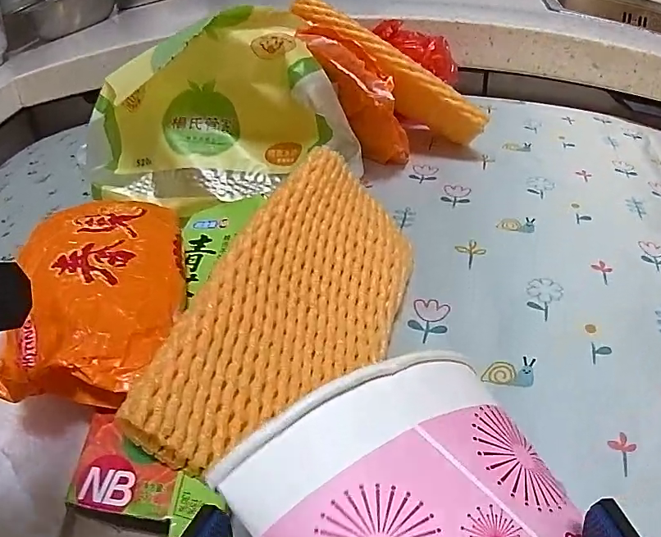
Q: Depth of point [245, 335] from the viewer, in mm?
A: Approx. 156 millimetres
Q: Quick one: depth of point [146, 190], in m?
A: Approx. 0.279 metres
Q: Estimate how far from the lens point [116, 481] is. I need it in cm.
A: Approx. 13.5 centimetres
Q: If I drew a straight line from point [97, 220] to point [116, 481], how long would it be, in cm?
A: Approx. 12.1 centimetres
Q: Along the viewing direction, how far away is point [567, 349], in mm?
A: Approx. 178 millimetres
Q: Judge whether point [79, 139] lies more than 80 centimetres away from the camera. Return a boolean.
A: False
